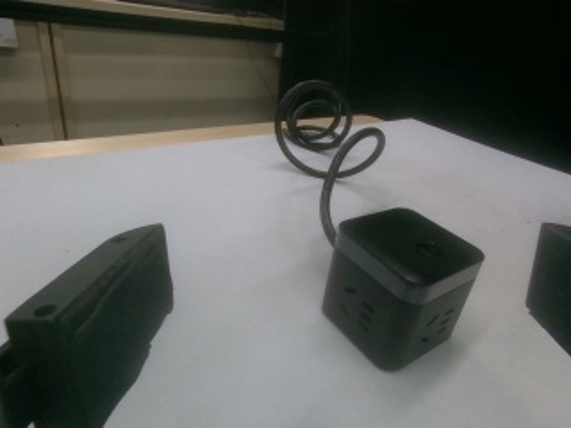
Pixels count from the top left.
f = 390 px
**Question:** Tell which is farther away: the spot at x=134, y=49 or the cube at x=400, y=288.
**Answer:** The spot at x=134, y=49 is further away.

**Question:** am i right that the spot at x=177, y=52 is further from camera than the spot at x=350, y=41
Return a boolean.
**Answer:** true

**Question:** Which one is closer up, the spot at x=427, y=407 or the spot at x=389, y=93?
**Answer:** The nearer one is the spot at x=427, y=407.

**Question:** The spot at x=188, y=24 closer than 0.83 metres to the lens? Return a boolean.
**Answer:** false

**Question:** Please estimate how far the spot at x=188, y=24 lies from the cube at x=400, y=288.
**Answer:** roughly 1.45 metres

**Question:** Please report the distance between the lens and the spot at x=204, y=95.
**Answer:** Somewhere near 1.65 metres.

